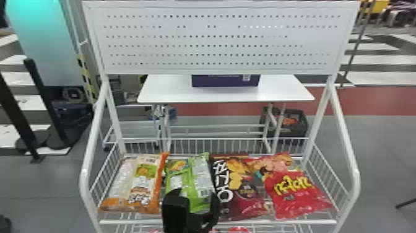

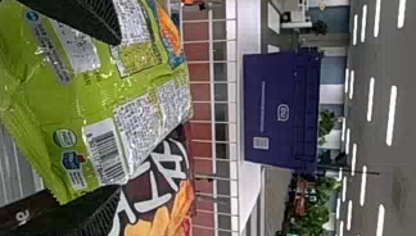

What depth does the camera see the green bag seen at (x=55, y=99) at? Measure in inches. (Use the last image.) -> The depth is 7.1 in.
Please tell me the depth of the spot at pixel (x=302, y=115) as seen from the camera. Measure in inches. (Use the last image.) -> I'd estimate 44.8 in.
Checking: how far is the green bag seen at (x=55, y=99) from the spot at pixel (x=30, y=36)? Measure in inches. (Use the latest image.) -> 1.6 in or so.
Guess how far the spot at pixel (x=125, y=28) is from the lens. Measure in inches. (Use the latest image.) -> 8.5 in.
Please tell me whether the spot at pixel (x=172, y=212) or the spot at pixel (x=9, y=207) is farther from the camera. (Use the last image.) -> I'd go with the spot at pixel (x=172, y=212).
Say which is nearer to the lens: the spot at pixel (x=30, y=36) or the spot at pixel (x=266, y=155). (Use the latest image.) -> That would be the spot at pixel (x=30, y=36).
